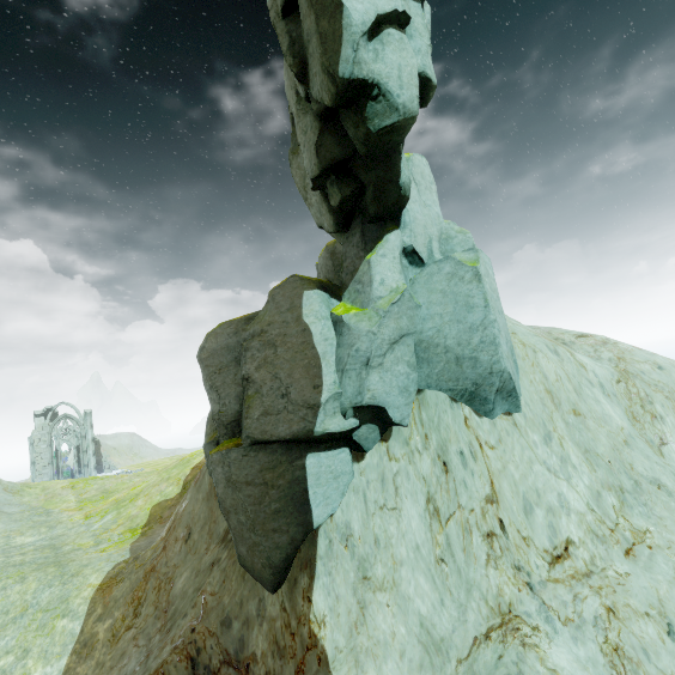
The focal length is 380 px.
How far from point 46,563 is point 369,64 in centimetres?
2783

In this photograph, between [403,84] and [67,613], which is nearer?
[403,84]

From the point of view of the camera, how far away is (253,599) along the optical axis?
13679 mm

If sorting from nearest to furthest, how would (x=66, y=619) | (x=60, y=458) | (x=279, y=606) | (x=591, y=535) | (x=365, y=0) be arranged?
(x=365, y=0)
(x=591, y=535)
(x=279, y=606)
(x=66, y=619)
(x=60, y=458)

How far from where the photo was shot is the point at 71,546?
77.2 feet

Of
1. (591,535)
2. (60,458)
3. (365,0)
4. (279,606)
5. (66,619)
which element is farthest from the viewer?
(60,458)

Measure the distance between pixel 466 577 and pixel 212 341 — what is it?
1261 centimetres

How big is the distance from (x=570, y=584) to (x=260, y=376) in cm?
1202

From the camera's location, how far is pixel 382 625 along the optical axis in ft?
40.1

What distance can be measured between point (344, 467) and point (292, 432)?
261cm

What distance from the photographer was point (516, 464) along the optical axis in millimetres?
13384

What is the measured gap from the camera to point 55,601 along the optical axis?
695 inches

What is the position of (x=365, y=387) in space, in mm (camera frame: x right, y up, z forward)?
(1012, -1774, 13650)

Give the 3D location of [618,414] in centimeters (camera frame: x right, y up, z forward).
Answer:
(1093, -301, 1471)

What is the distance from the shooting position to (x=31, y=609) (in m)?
17.6

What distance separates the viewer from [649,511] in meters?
12.5

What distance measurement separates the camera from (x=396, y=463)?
14340 mm

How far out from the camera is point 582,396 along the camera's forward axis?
14885 millimetres

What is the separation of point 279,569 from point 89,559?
13408mm

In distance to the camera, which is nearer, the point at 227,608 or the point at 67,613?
the point at 227,608

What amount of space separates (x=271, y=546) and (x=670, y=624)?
1191cm

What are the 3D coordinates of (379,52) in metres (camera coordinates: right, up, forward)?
(1.30, 8.67, 11.57)

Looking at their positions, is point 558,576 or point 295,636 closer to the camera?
point 558,576
